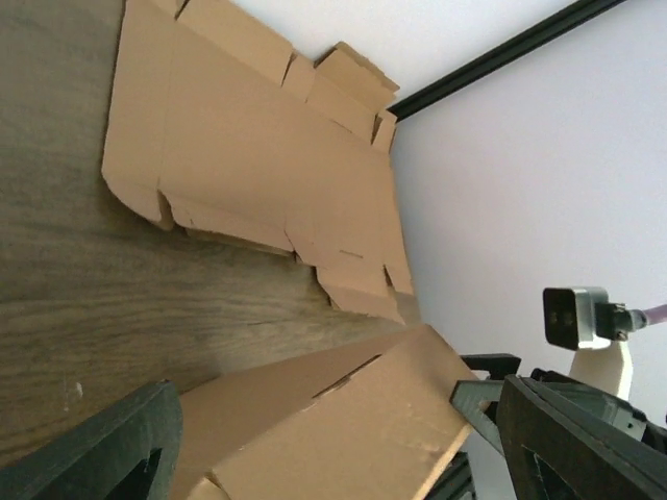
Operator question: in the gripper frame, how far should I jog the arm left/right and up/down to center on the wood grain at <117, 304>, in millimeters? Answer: 212 mm to the left / 136 mm down
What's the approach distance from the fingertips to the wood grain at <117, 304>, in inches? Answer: 10.2 in
